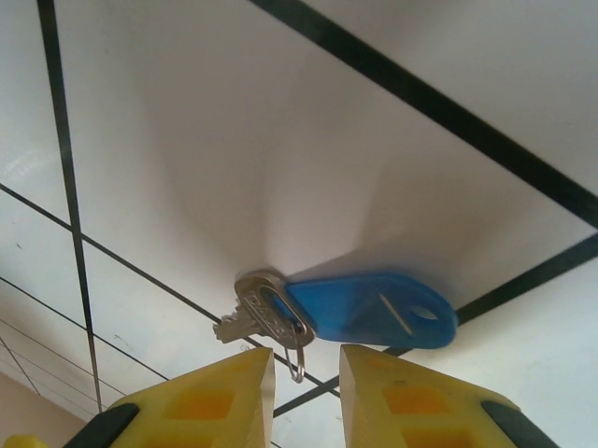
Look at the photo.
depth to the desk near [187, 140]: 3.0 inches.
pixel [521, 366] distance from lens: 3.2 inches.
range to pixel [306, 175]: 2.7 inches.
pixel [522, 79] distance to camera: 1.8 inches.
